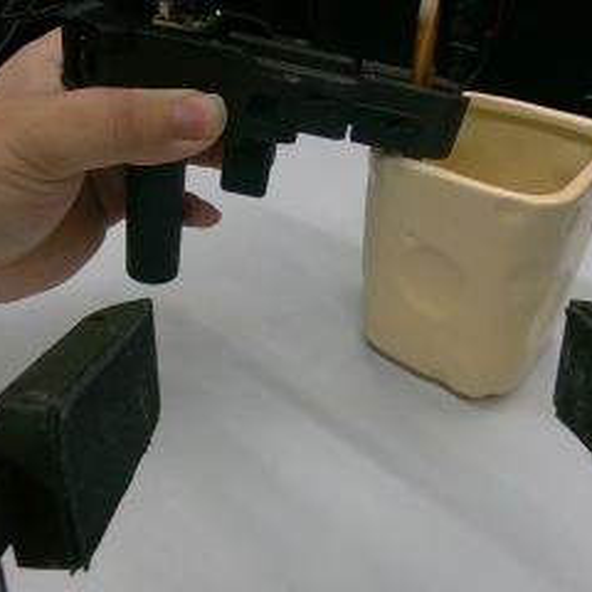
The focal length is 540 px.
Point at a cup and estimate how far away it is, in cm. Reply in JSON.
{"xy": [479, 215], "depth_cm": 18.6}
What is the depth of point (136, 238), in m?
0.227
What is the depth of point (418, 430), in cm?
23.7
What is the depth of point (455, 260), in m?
0.203
